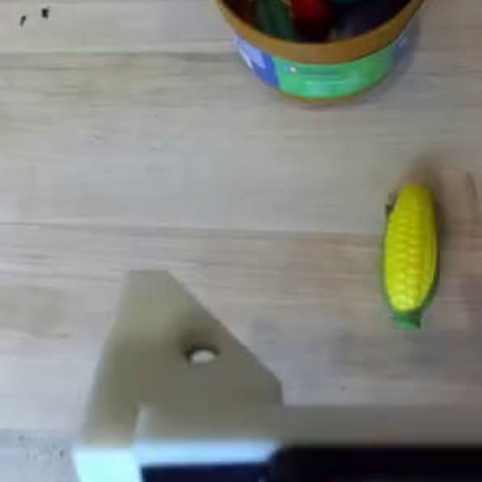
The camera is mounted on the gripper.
A grasp on the yellow vegetable at (408, 243) requires a jaw opening of about 3.2 centimetres.
The physical length of the yellow vegetable at (408, 243) comes to roughly 9.0 centimetres.
Going straight from the yellow vegetable at (408, 243) to the bucket at (319, 71) covers 11.8 centimetres.
